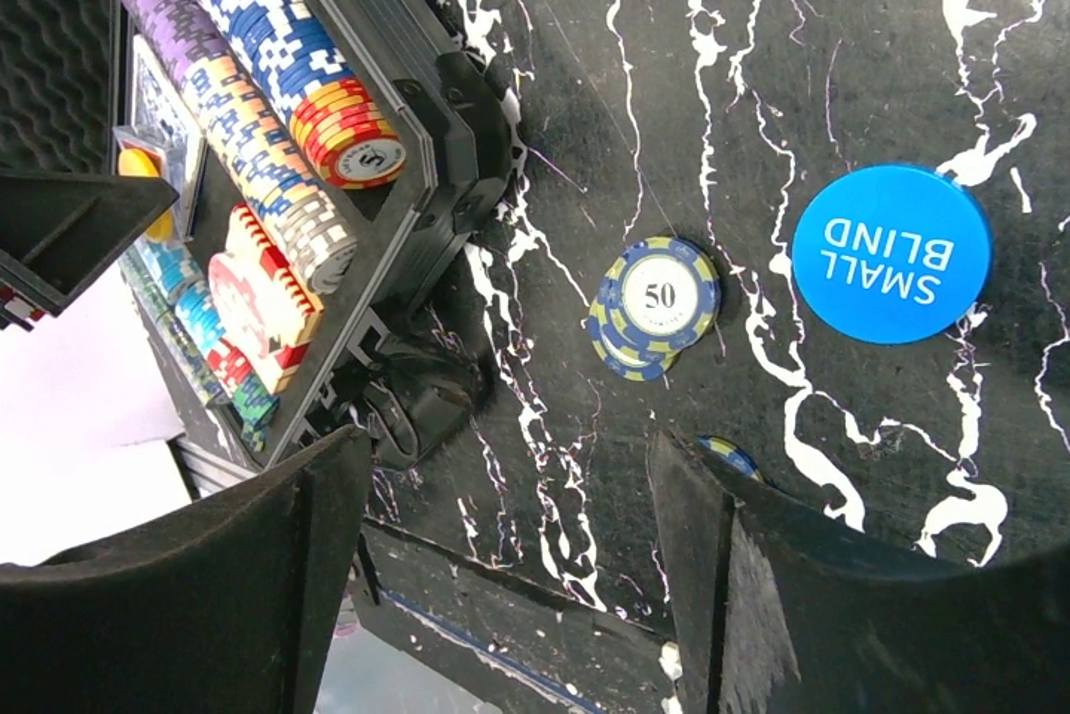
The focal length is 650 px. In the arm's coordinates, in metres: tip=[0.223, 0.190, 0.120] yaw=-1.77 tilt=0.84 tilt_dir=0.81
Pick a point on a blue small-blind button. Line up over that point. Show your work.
Blue small-blind button: at (892, 238)
Going straight down, the gripper lands at: (719, 316)
Error right in the image ~ 0.046 m
Error up in the image ~ 0.035 m
Image right, in the arm's axes = (cos(yaw), sin(yaw)) = (cos(-1.77), sin(-1.77)) = (-0.198, -0.980)
Image up, in the arm's axes = (-sin(yaw), cos(yaw)) = (0.980, -0.198)
Move = error right * image right + error up * image up = 0.046 * (-0.198, -0.980) + 0.035 * (0.980, -0.198) = (0.025, -0.052) m
Goal = tip + move = (0.223, 0.190) + (0.025, -0.052) = (0.248, 0.138) m
Distance to move = sqrt(0.025**2 + (-0.052)**2) = 0.058 m
Already lined up (within 0.02 m)? 0.058 >= 0.02, so no
